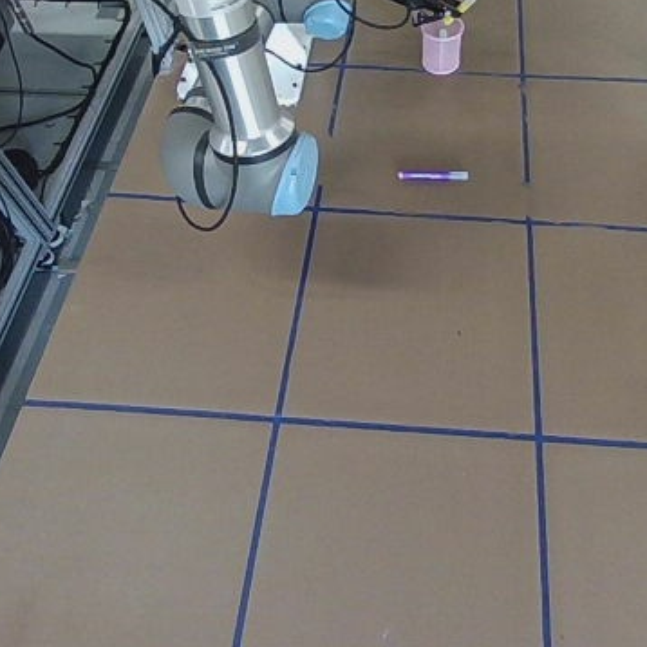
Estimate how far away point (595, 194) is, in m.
1.28
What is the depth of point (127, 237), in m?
1.22
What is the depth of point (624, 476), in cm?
97.8
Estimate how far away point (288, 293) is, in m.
1.15
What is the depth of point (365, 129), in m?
1.38
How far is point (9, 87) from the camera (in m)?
2.48
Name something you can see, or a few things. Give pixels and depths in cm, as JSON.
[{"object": "purple highlighter pen", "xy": [407, 174], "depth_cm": 129.3}]
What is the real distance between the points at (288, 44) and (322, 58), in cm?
9.3
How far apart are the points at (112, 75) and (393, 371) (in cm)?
200.6
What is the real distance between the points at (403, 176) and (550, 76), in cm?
43.2
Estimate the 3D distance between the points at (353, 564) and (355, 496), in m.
0.09
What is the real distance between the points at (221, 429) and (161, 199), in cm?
47.4
